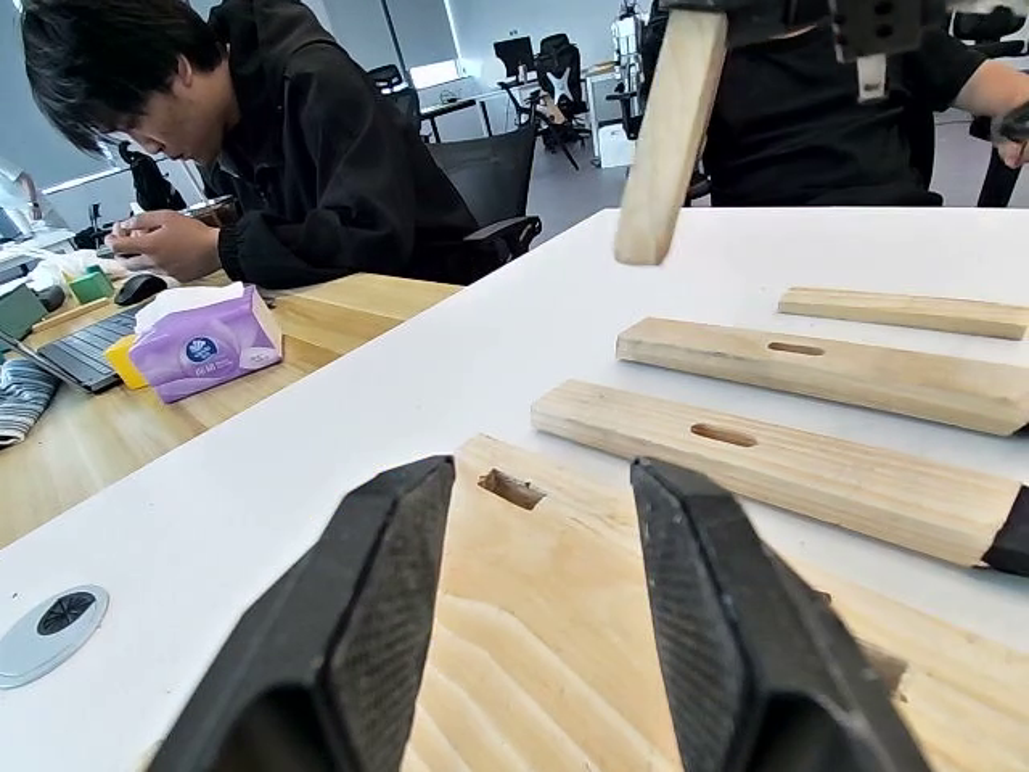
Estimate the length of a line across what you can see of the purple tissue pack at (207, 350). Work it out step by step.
True size ~ 7.7 cm
Endpoints: (192, 309), (220, 384)
Size in pixels = sqrt((220 - 192)**2 + (384 - 309)**2) = 80 px
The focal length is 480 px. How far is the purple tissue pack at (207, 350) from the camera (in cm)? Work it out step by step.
Distance = focal length * true size / size in pixels = 480 * 7.7 / 80 = 46.2 cm
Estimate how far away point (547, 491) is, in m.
0.230
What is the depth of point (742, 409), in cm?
27.5
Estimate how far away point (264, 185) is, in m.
0.844
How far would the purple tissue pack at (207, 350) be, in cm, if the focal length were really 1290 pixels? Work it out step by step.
Distance = focal length * true size / size in pixels = 1290 * 7.7 / 80 = 124.2 cm
